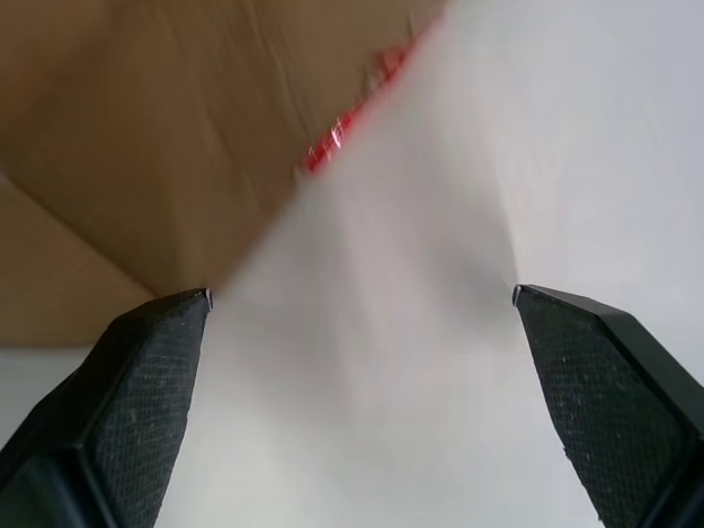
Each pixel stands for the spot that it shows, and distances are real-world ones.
<question>distance from point x=602, y=453 to point x=459, y=104? Reply in plain English.</question>
<answer>Looks like 82 mm.</answer>
<question>distance from point x=454, y=146 to point x=501, y=80? Reply in plain English.</question>
<answer>Looks like 21 mm.</answer>
<question>distance from point x=276, y=350 to point x=576, y=319? Reply in plain English.</question>
<answer>Looks like 68 mm.</answer>
<question>how far away is point x=459, y=104 from the camera in this shot
Reply in plain English.</question>
<answer>About 112 mm from the camera.</answer>
<question>Is the separation between point x=276, y=350 and the camera under 63 mm? Reply YES or NO.</question>
<answer>NO</answer>
<question>What's the camera depth reading for point x=454, y=146? Reply in plain English.</question>
<answer>Estimated at 112 mm.</answer>
<question>Depth order question: does point x=602, y=453 come after point x=501, y=80 going away from the camera? Reply YES or NO.</question>
<answer>NO</answer>
<question>If I'm looking through this camera, how far away is point x=342, y=445? Reply in plain English.</question>
<answer>About 113 mm.</answer>
